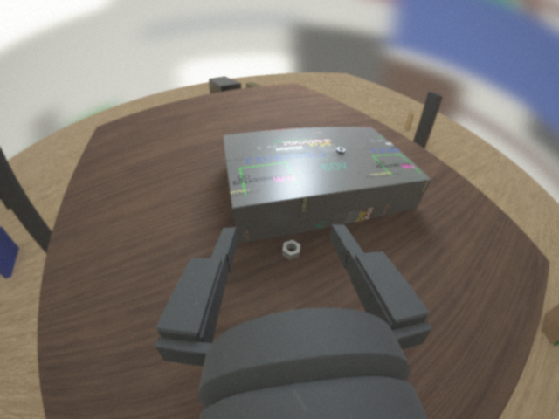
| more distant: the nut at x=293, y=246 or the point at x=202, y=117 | The point at x=202, y=117. |
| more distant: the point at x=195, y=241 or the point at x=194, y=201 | The point at x=194, y=201. |
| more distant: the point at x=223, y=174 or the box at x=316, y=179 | The point at x=223, y=174. |
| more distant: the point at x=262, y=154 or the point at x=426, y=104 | The point at x=426, y=104. |
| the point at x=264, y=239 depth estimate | 0.231 metres. |
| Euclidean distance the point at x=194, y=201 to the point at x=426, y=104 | 2.301 metres. |
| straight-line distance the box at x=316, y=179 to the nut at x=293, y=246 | 0.071 metres. |
